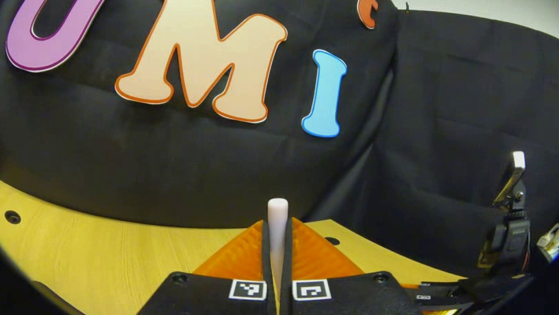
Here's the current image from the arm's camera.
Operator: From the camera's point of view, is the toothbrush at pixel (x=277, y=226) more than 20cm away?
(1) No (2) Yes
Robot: (1) No
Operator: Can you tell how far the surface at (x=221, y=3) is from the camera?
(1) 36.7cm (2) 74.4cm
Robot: (1) 36.7cm
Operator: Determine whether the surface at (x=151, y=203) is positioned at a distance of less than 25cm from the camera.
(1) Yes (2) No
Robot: (2) No
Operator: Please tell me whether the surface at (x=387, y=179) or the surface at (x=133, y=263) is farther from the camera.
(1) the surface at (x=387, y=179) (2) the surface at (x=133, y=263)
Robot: (1) the surface at (x=387, y=179)
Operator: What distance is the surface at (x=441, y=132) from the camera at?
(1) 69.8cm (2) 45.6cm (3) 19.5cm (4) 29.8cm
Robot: (1) 69.8cm
